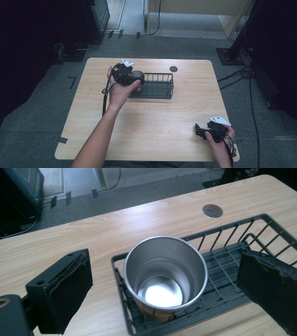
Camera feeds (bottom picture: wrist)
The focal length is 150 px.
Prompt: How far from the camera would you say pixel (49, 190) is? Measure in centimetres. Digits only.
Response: 149.3

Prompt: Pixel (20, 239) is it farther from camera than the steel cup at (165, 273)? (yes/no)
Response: Yes

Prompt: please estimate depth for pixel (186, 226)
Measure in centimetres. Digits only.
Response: 35.0

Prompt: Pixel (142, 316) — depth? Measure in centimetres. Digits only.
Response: 21.8

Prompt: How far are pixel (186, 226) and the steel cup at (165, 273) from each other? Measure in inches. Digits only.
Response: 7.4

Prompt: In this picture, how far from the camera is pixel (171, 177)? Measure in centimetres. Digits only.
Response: 158.6

